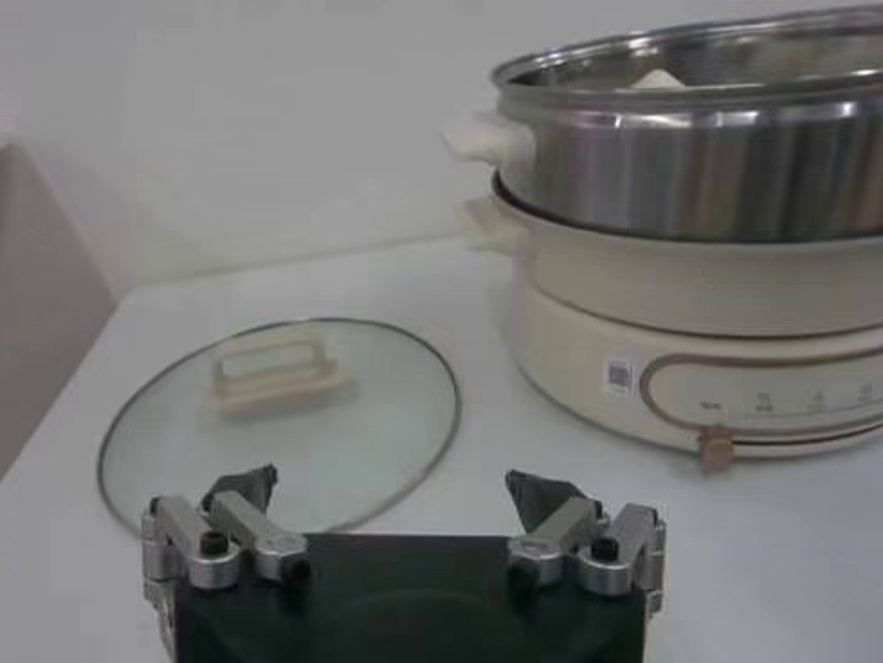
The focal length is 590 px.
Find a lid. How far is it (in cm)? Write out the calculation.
Location: (321, 397)
Endpoints: (112, 425), (456, 425)
Apparent span = 456 − 112 = 344 px
Physical span ≈ 27.8 cm
Depth = focal length × physical span ÷ apparent span = 590 × 27.8 ÷ 344 = 47.7 cm
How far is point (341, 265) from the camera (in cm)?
69.6
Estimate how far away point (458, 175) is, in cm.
69.8
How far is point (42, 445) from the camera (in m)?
0.479
